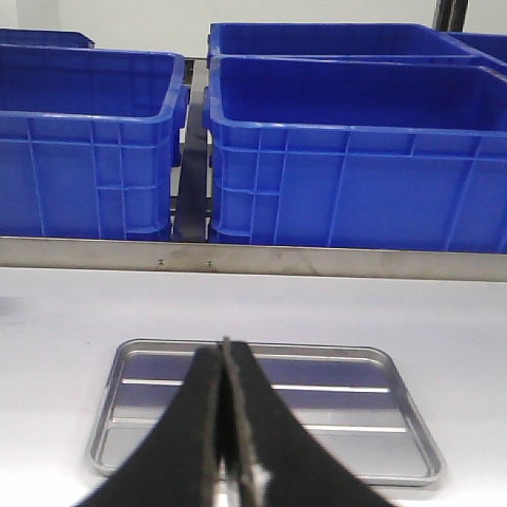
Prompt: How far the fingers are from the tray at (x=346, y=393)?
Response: Distance is 33.3 cm.

